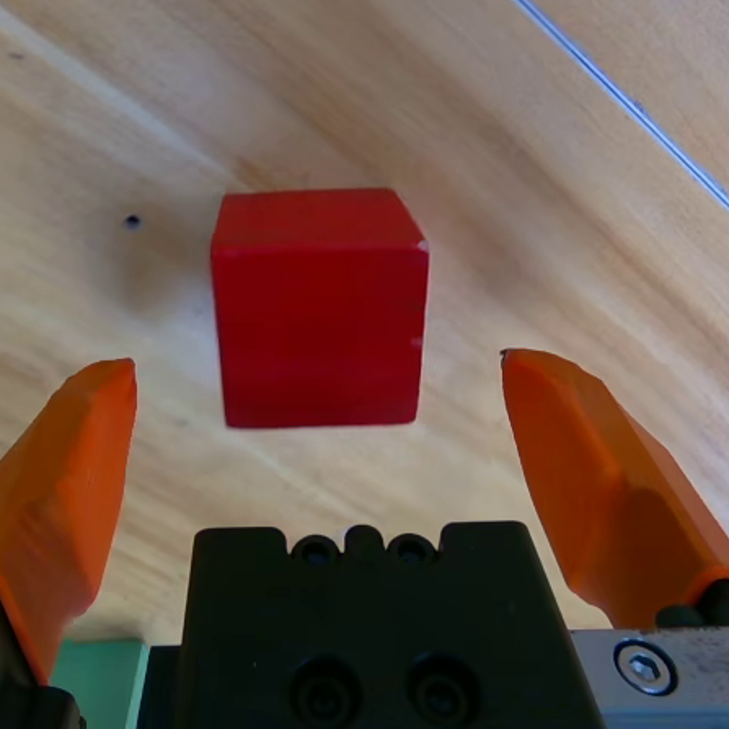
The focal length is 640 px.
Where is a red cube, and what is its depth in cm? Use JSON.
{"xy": [318, 307], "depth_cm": 12.1}
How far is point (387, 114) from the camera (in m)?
0.143
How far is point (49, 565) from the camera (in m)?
0.093
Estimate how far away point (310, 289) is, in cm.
11.9
